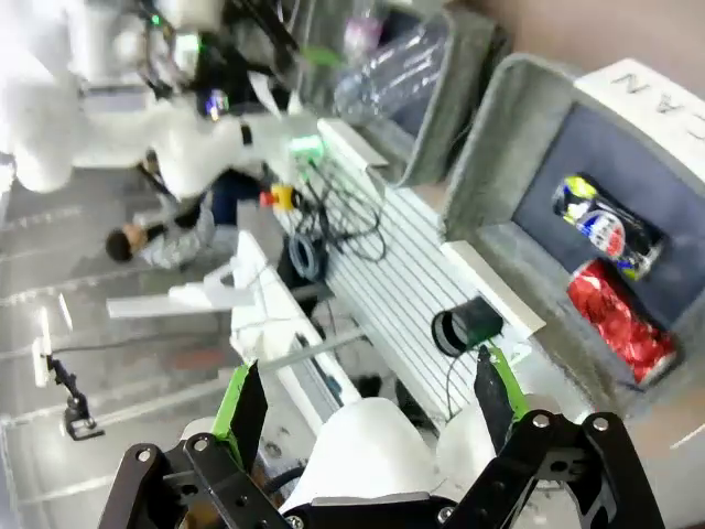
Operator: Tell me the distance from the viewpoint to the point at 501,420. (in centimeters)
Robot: The depth is 11.2 centimeters.
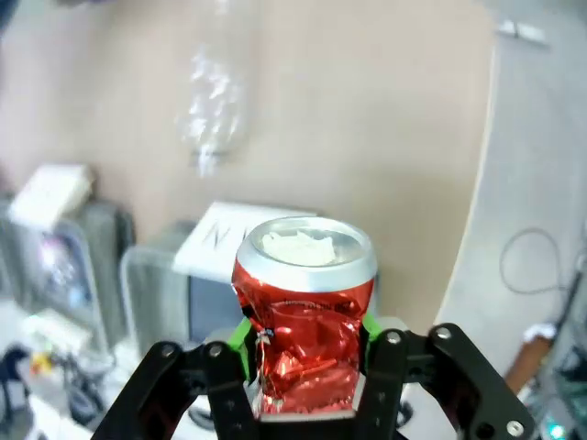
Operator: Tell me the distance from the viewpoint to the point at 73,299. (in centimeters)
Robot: The depth is 46.3 centimeters.
